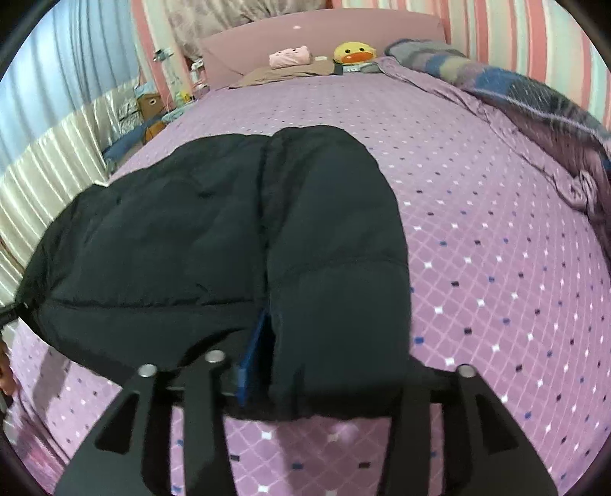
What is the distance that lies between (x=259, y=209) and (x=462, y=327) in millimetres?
203

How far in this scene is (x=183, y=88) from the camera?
5.123 ft

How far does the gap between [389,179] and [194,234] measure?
0.304m

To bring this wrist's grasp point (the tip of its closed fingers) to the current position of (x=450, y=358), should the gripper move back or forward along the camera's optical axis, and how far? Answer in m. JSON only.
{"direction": "forward", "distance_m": 0.033}

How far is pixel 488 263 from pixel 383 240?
8.37 inches

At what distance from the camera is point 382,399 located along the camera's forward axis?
0.209ft

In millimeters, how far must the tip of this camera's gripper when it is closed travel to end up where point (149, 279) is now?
106

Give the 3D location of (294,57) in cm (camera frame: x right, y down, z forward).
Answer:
(-8.4, -133.0, 120.5)

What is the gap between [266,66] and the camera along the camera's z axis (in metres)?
1.329

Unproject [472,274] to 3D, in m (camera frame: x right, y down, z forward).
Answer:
(0.181, 0.026, 0.210)

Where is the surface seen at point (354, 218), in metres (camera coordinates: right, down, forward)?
(0.022, -0.015, 0.107)

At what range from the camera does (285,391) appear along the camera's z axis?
0.073m

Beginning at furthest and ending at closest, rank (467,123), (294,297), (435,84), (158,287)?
(435,84)
(467,123)
(158,287)
(294,297)

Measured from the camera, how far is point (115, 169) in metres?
1.251

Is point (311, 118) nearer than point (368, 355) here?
No

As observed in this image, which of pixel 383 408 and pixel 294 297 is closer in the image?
pixel 383 408

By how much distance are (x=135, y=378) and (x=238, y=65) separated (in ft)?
6.620

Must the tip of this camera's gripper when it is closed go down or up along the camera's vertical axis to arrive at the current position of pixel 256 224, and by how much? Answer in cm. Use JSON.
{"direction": "up", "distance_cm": 5.3}

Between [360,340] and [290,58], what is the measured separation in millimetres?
1772

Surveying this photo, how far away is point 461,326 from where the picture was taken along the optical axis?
0.178 meters

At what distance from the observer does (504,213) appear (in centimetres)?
25.8

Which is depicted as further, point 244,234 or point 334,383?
point 244,234

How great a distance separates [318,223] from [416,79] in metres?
1.181

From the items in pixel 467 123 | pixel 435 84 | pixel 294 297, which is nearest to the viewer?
pixel 294 297

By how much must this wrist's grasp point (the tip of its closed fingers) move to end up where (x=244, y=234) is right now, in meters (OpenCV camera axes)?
(-0.038, -0.047, 0.009)

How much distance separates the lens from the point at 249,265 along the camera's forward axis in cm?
13.2

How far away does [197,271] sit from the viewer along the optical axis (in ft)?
0.432
